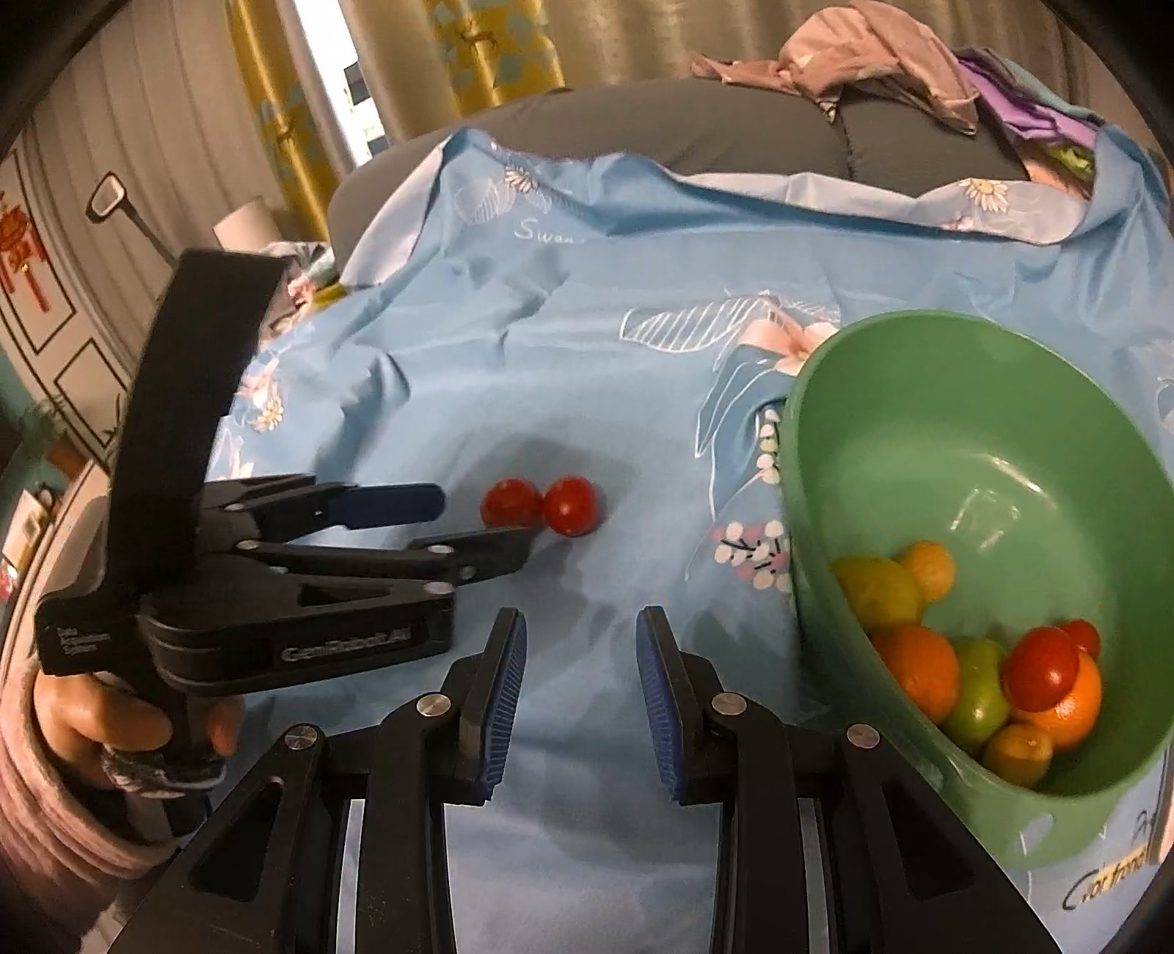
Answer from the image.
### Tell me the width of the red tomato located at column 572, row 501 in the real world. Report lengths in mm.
25 mm.

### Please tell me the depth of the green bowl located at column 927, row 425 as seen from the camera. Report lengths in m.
0.175 m.

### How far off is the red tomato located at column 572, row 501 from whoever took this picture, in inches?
8.1 in.

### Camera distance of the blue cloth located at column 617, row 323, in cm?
27.9 cm.

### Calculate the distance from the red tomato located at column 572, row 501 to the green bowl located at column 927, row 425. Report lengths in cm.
18.2 cm.

